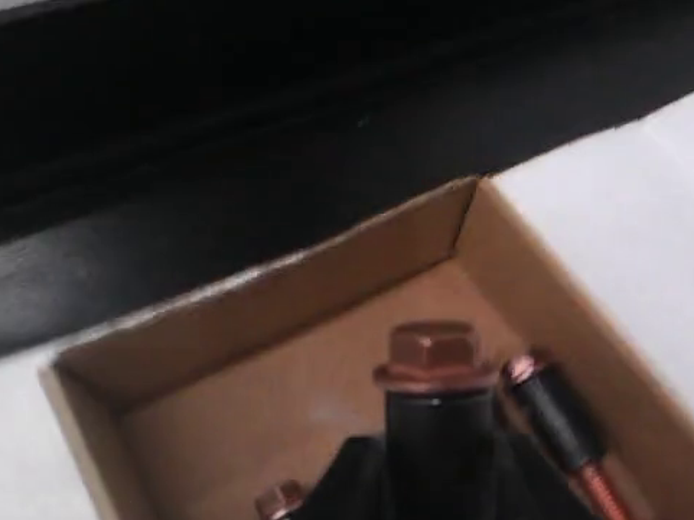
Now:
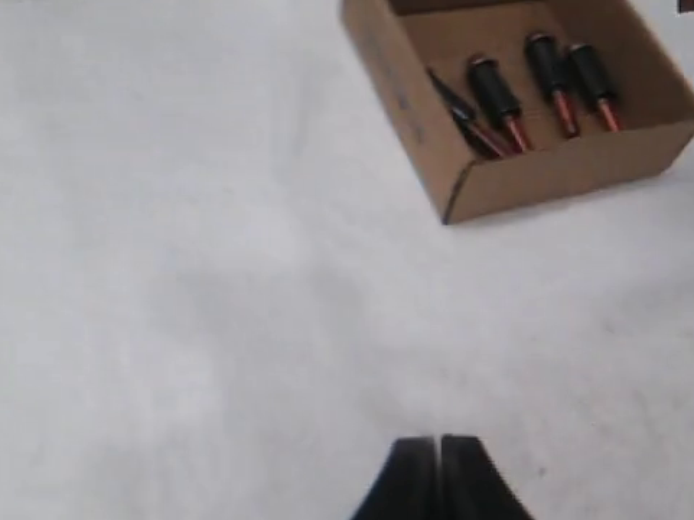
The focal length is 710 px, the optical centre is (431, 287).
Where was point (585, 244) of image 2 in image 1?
out of view
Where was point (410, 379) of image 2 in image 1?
out of view
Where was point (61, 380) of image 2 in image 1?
out of view
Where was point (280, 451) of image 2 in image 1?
out of view
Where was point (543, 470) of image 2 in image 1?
out of view
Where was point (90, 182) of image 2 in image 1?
out of view
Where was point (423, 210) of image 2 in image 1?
out of view
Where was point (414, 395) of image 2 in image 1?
out of view
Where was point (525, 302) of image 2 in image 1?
out of view
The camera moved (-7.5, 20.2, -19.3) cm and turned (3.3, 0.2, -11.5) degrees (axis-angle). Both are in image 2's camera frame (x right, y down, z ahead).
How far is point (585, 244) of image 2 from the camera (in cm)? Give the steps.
Match in image 1: out of view, so can't triangulate
Estimated depth ≈ 38.9 cm
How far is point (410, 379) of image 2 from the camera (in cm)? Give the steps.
Match in image 1: out of view, so can't triangulate
Estimated depth ≈ 32.5 cm
